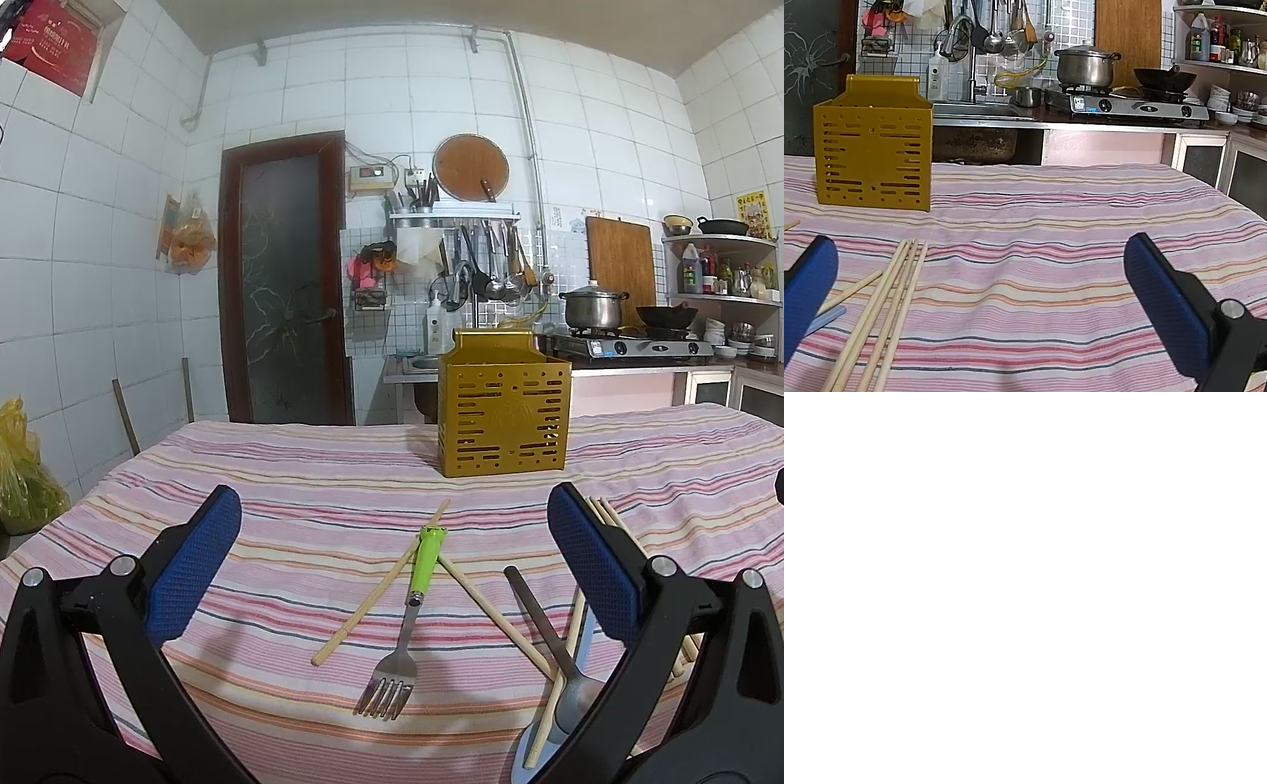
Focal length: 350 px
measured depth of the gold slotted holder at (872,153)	0.393 meters
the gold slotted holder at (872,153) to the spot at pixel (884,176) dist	0.033 meters
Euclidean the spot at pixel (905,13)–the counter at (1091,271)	1.425 meters
